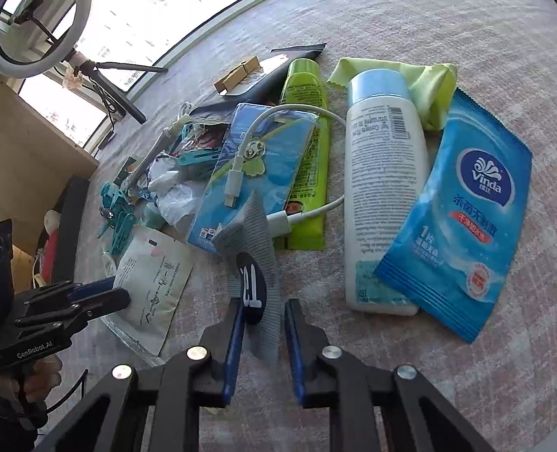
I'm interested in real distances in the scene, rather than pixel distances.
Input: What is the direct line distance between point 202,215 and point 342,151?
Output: approx. 10.3 centimeters
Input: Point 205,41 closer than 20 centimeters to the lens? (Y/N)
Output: N
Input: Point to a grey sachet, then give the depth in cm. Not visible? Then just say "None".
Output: 252,270, 11.5 centimeters
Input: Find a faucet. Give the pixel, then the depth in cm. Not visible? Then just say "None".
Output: None
